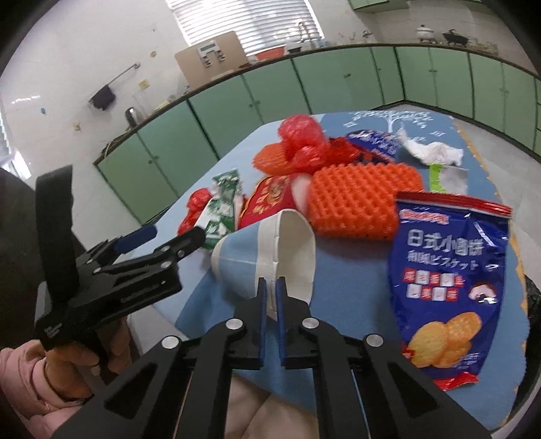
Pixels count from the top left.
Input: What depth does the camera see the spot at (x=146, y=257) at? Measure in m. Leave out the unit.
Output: 0.12
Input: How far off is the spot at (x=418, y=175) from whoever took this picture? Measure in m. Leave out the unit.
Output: 0.15
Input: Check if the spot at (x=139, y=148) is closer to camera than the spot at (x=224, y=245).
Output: no
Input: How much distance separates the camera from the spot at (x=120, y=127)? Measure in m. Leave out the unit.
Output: 1.44
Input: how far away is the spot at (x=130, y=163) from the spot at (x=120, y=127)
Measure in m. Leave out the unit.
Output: 0.62
